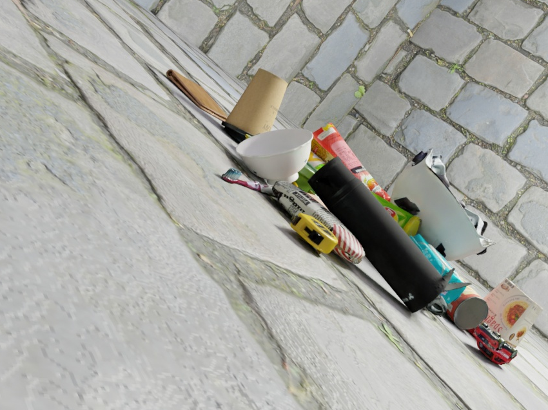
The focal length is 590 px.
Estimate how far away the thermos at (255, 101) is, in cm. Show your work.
Edge pixels: (279, 77), (236, 142)
Real size across the view ≈ 14.4 cm
Apparent size = √((279 - 236)² + (142 - 77)²) = 78 px
Distance = focal length · real size / apparent size = 590 · 14.4 / 78 = 108.9 cm
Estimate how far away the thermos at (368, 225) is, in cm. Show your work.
Edge pixels: (323, 167), (432, 301)
Real size across the view ≈ 25.2 cm
Apparent size = √((432 - 323)² + (301 - 167)²) = 173 px
Distance = focal length · real size / apparent size = 590 · 25.2 / 173 = 85.9 cm
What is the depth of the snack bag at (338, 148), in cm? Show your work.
Edge pixels: (327, 123), (387, 200)
Real size across the view ≈ 19.9 cm
Apparent size = √((387 - 327)² + (200 - 123)²) = 98 px
Distance = focal length · real size / apparent size = 590 · 19.9 / 98 = 119.8 cm
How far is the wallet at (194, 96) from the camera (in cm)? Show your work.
Edge pixels: (170, 69), (225, 121)
Real size across the view ≈ 14.8 cm
Apparent size = √((225 - 170)² + (121 - 69)²) = 76 px
Distance = focal length · real size / apparent size = 590 · 14.8 / 76 = 114.9 cm
